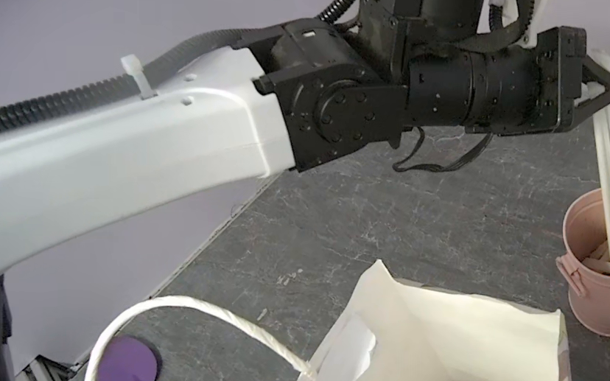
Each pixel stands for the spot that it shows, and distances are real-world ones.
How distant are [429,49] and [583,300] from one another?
274 millimetres

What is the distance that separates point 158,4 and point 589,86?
53.9cm

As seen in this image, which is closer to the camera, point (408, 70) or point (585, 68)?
point (408, 70)

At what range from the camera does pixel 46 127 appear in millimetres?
283

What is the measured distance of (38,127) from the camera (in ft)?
0.931

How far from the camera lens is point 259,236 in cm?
75.5

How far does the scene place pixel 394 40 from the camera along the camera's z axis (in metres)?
0.299

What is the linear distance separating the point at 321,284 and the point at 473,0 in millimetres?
427

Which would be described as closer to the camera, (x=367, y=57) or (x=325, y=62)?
(x=325, y=62)

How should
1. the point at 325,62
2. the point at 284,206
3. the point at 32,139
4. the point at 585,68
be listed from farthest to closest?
the point at 284,206
the point at 585,68
the point at 325,62
the point at 32,139

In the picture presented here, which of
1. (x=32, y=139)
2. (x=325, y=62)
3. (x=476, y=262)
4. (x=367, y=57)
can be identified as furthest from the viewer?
(x=476, y=262)

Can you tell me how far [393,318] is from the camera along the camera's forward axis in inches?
12.29

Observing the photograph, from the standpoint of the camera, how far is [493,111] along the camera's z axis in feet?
1.099

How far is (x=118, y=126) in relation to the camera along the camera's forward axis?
279 millimetres

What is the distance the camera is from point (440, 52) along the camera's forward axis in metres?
0.316

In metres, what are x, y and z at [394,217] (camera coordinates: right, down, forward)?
(0.124, 0.034, 0.660)

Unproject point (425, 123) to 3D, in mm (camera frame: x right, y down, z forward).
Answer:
(82, -42, 328)

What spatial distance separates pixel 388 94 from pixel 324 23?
0.229 feet

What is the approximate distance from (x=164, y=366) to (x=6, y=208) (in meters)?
0.461

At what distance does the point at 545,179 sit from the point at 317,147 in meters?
0.401

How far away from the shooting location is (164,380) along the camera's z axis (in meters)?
0.675

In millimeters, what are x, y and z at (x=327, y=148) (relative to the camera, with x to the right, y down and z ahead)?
(17, -23, 307)

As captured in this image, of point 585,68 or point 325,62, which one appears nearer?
point 325,62
